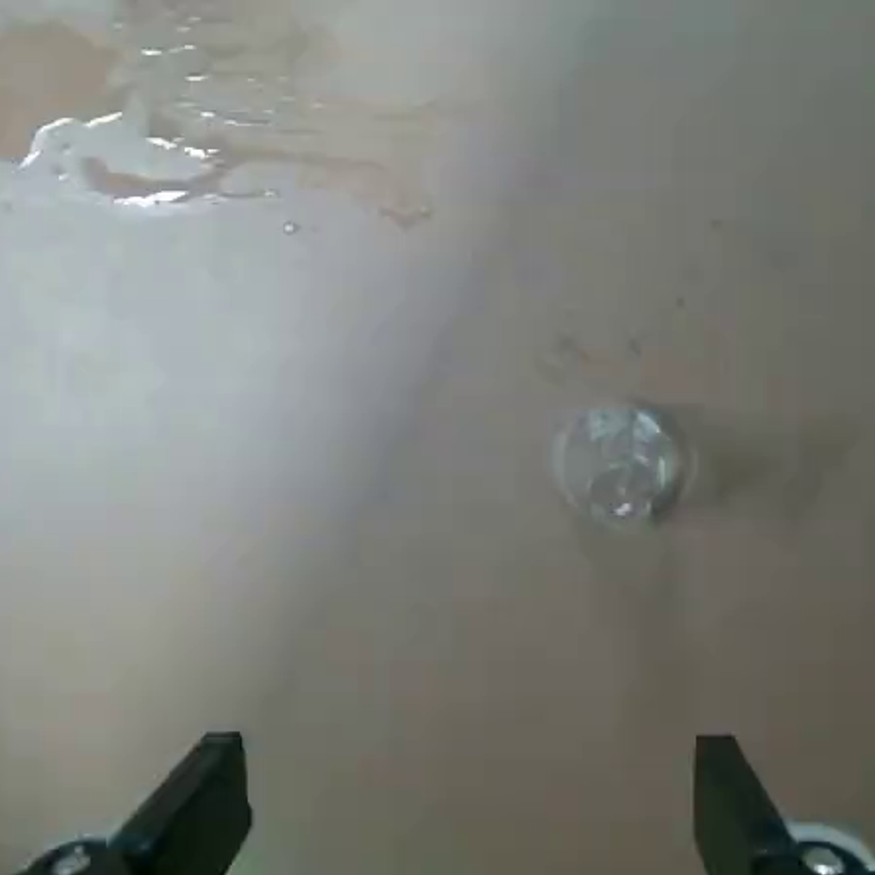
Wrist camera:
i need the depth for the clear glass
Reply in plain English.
Relative to the camera, the clear glass sits at a depth of 54.1 centimeters.
